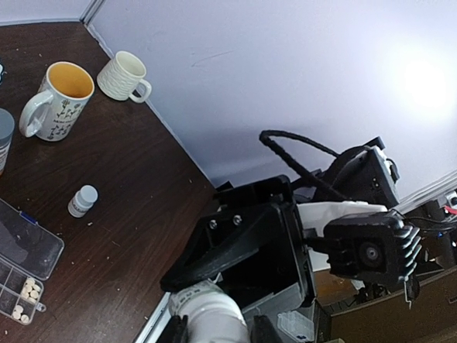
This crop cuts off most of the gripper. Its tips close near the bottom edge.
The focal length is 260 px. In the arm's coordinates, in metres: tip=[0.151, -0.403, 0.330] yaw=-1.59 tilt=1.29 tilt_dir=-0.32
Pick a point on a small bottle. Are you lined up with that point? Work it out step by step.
Small bottle: pixel (84, 199)
Where the gripper would land, going straight down: (218, 328)
Offset right in the image ~ -0.026 m
Offset up in the image ~ 0.207 m
Image right, in the arm's axes = (cos(yaw), sin(yaw)) = (cos(-1.59), sin(-1.59)) = (-0.019, -1.000)
Image up, in the arm's axes = (-sin(yaw), cos(yaw)) = (1.000, -0.019)
Move = offset right * image right + offset up * image up = -0.026 * (-0.019, -1.000) + 0.207 * (1.000, -0.019) = (0.207, 0.022) m
New position = tip + move = (0.151, -0.403) + (0.207, 0.022) = (0.358, -0.381) m
Distance to move = sqrt(0.207**2 + 0.022**2) = 0.208 m
Lined up (within 0.02 m)? 0.208 >= 0.02, so no
